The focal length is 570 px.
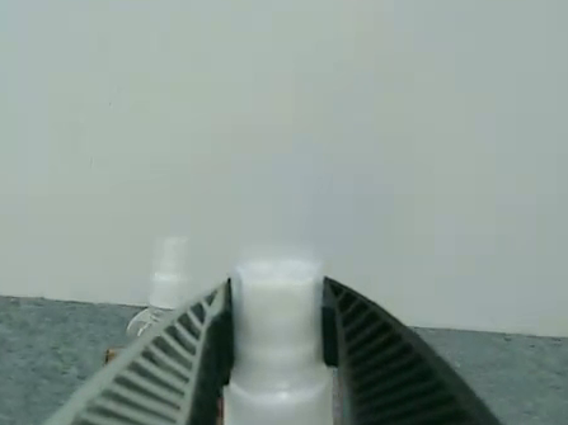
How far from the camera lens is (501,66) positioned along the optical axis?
596 millimetres

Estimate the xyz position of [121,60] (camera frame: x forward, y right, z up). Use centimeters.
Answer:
(47.8, -13.4, 12.6)

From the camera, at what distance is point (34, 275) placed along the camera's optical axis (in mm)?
522

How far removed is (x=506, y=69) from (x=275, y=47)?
0.261 meters

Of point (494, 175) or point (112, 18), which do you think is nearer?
point (112, 18)

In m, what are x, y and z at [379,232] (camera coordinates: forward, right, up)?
(0.625, 0.105, -0.022)

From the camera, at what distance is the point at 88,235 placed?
52.4 cm

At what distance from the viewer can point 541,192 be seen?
0.679 m

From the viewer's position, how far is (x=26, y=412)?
39.9cm

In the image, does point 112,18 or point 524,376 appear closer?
point 112,18

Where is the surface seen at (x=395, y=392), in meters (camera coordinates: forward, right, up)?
(0.093, 0.018, -0.029)

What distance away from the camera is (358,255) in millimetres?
627

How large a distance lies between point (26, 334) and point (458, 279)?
1.536 feet

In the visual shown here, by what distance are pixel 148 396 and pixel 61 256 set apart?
18.36 inches

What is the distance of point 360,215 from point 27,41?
0.348 m

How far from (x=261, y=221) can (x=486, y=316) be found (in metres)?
0.343

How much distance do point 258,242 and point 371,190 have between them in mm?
132

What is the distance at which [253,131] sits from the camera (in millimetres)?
536

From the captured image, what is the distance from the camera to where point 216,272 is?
1.900 feet

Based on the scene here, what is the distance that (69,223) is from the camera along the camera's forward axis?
51.6 cm
